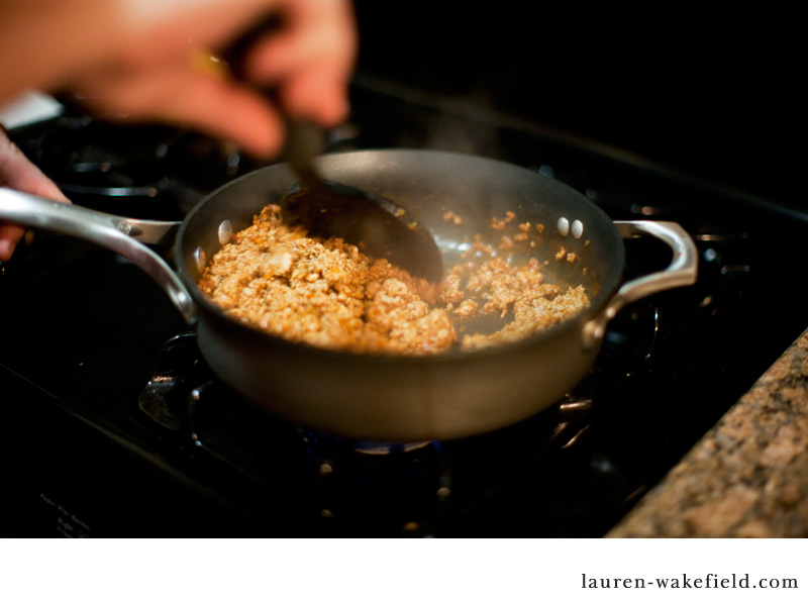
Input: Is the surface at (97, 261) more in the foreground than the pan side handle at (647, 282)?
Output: no
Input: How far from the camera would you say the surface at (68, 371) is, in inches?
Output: 25.5
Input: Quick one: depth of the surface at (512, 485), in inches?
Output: 22.2
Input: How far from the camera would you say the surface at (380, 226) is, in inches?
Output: 28.2
